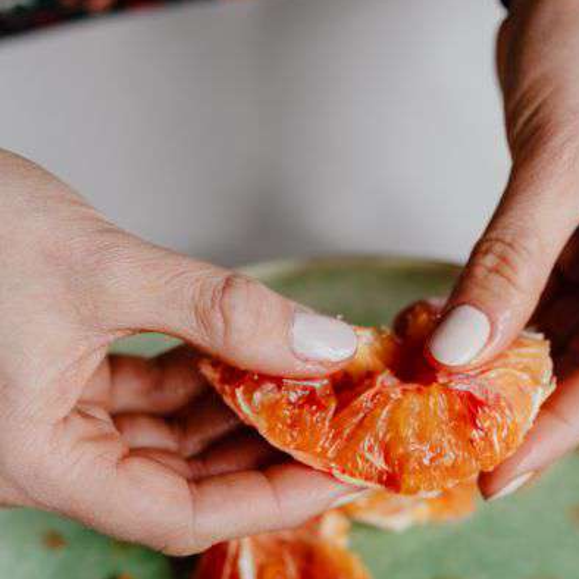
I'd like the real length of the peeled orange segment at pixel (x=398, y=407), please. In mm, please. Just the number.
68

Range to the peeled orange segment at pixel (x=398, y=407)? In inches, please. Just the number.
14.4

